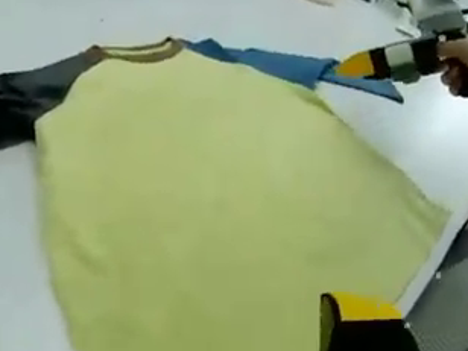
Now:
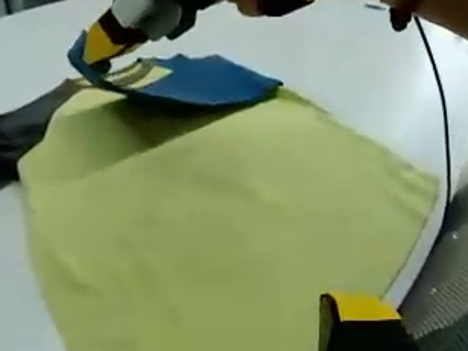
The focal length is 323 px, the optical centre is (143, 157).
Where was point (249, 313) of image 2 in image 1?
[257, 314]
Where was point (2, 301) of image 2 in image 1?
[4, 267]
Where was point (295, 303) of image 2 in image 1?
[298, 313]
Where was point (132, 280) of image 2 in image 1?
[143, 263]
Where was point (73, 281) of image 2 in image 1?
[81, 255]
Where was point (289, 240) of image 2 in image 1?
[302, 247]
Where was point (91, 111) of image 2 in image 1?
[116, 83]
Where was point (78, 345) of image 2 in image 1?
[78, 324]
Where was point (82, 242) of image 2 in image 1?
[95, 215]
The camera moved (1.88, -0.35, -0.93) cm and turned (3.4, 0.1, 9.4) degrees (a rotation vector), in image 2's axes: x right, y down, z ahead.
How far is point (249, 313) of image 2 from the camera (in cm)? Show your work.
In image 1: (257, 314)
Lens distortion: too large to triangulate
Estimated depth ≈ 17.7 cm
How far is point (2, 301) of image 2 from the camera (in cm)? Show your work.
In image 1: (4, 267)
Lens distortion: too large to triangulate
Estimated depth ≈ 19.5 cm
